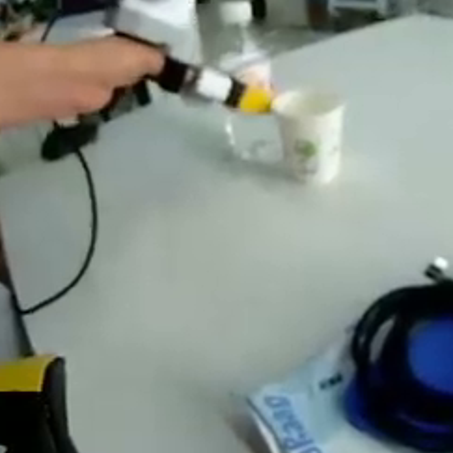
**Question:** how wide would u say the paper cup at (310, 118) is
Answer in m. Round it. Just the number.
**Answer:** 0.06

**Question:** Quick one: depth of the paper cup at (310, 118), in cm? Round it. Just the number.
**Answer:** 36

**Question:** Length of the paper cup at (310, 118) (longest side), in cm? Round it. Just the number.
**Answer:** 10

